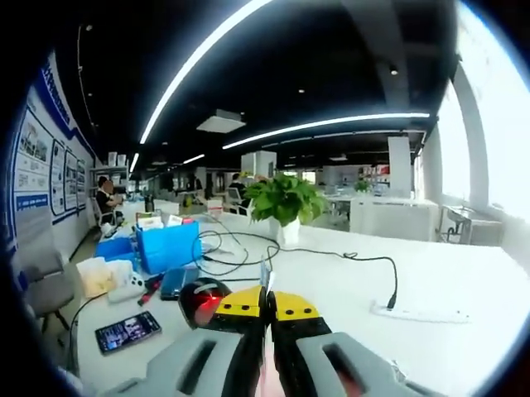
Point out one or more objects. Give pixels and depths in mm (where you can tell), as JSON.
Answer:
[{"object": "sheet good", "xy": [263, 276]}, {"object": "potted plant", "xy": [282, 203], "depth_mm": 710}, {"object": "scanner", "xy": [203, 302], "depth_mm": 203}, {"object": "blue bin", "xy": [167, 246], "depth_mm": 477}, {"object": "phone", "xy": [127, 331]}]

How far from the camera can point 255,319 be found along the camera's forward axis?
69 millimetres

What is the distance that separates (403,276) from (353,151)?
5.249 metres

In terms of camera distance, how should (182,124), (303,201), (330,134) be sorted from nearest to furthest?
1. (303,201)
2. (182,124)
3. (330,134)

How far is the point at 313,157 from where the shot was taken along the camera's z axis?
5460mm

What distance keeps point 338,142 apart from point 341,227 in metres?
2.747

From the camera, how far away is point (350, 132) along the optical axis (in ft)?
14.443

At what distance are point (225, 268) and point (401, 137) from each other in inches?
214.21

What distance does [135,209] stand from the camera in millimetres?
2612

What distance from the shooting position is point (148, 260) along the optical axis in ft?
1.393

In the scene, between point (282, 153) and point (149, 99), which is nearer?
point (149, 99)

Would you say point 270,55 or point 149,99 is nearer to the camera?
point 270,55

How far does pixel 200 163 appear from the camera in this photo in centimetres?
525.4

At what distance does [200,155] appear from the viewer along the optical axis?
5.150 m

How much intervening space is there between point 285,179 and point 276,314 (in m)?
0.669

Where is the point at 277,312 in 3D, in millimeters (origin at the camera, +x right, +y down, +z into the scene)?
(2, 56, 79)

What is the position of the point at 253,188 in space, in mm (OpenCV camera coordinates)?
(-91, -67, 763)

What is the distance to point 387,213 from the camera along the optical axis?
85.0 centimetres
